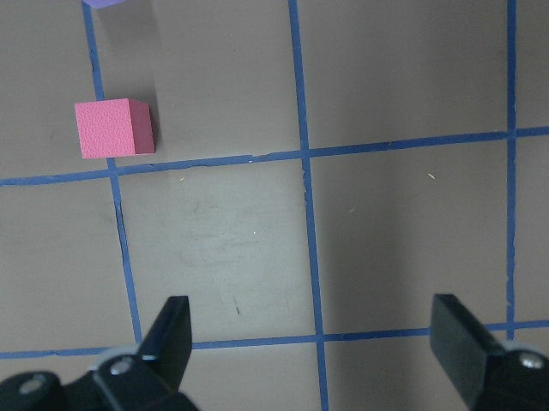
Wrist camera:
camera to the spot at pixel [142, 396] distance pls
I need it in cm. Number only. 8.4
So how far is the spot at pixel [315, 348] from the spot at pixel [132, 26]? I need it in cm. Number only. 45.7
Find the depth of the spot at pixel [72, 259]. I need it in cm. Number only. 52.2
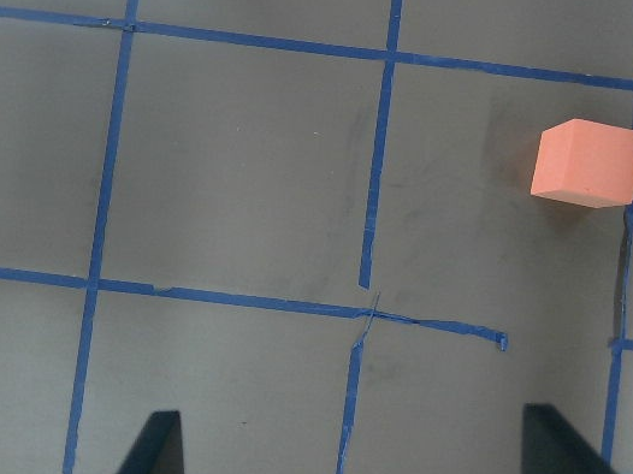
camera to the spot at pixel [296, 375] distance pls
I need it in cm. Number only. 50.8
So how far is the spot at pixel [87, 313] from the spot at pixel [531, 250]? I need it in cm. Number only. 40.7
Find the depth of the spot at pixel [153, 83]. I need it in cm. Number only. 50.4
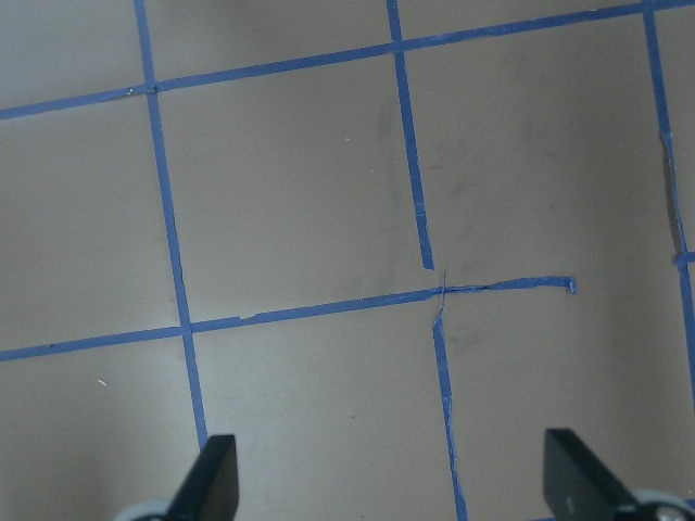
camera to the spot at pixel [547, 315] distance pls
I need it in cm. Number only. 48.2
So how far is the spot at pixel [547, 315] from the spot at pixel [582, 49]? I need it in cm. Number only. 25.2
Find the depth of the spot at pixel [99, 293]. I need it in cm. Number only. 50.1
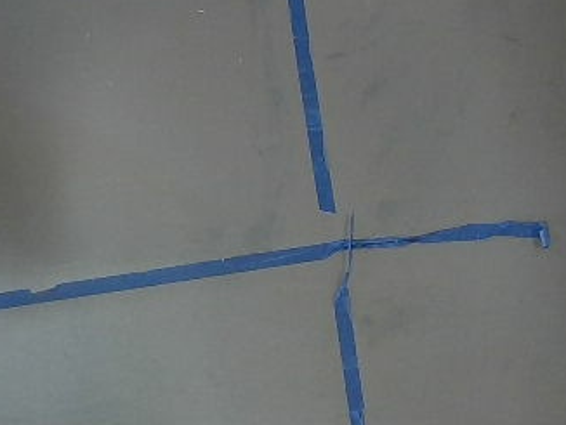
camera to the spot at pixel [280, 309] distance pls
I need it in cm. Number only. 50.6
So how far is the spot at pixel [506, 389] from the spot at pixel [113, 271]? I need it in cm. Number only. 25.6
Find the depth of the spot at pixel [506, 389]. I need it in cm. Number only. 51.6
